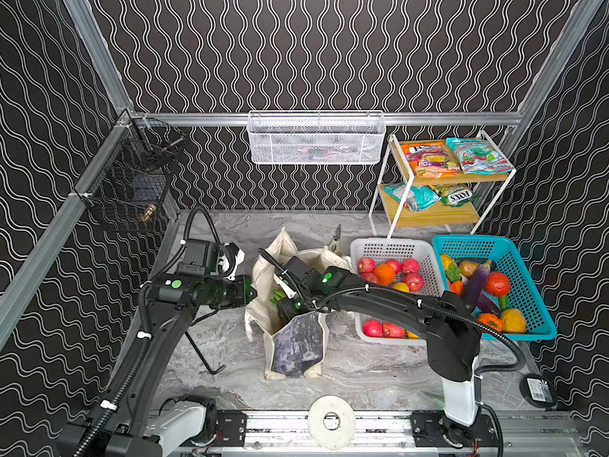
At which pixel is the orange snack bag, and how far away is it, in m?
(431, 159), 0.844 m
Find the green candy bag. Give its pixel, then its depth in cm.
(455, 195), 102.1 cm
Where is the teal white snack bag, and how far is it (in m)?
(419, 197), 1.016 m
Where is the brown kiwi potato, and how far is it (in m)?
(467, 268), 1.006 m
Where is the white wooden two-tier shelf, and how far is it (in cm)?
(453, 180), 84.2 cm
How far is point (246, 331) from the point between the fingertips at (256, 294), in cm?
9.3
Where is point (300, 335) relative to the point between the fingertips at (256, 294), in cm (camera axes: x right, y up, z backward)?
10.7, -9.3, 2.7
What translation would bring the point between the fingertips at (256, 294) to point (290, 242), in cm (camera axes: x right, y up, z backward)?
7.9, 12.7, -5.4
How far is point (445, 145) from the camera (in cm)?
92.7
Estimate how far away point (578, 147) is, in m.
0.763
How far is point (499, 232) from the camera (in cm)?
108.1
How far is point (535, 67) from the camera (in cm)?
85.0
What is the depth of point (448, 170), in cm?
83.4
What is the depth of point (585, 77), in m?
0.748
